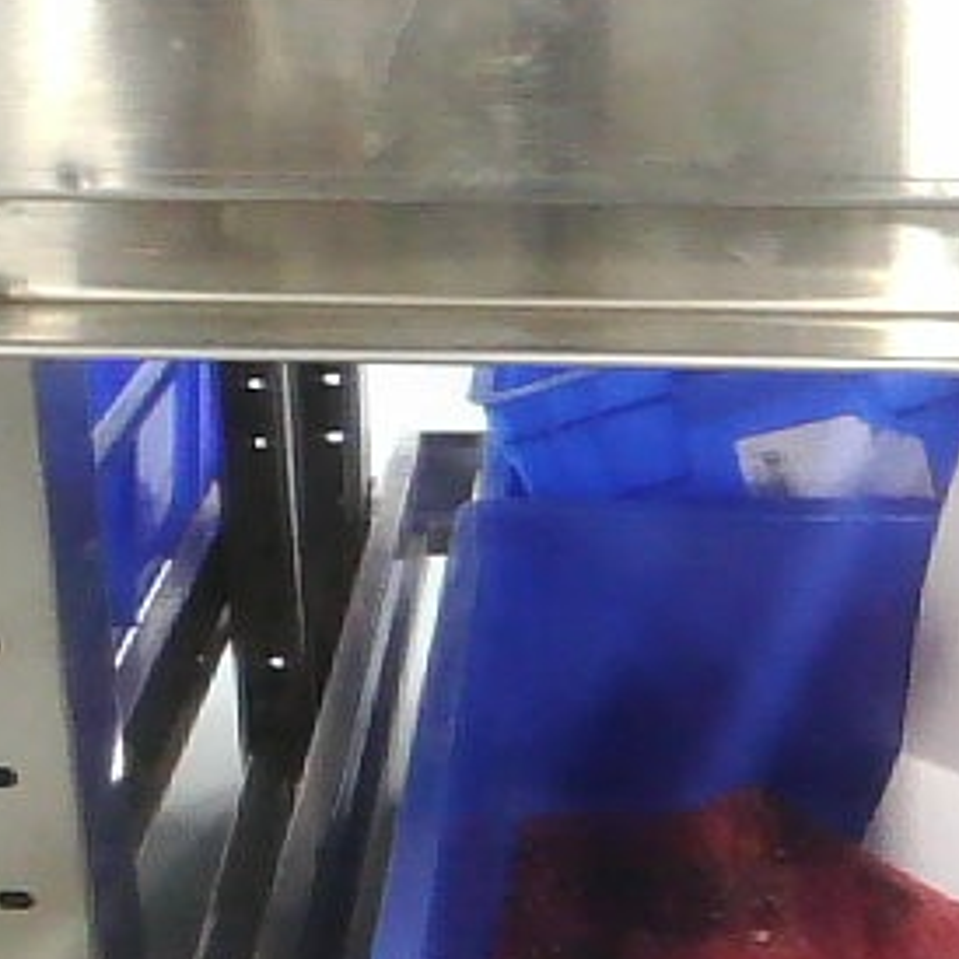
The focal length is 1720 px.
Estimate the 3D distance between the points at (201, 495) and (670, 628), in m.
0.475
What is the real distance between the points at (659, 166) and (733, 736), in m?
0.699
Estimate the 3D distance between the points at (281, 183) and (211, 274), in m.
0.044
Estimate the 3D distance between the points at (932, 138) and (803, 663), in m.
0.665
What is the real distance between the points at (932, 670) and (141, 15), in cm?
71.2
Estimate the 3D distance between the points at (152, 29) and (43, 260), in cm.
6.6
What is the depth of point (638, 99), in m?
0.297
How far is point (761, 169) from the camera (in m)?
0.299
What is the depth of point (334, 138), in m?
0.303
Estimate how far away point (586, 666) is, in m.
0.936
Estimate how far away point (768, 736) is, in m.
0.929
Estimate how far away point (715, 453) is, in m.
0.948
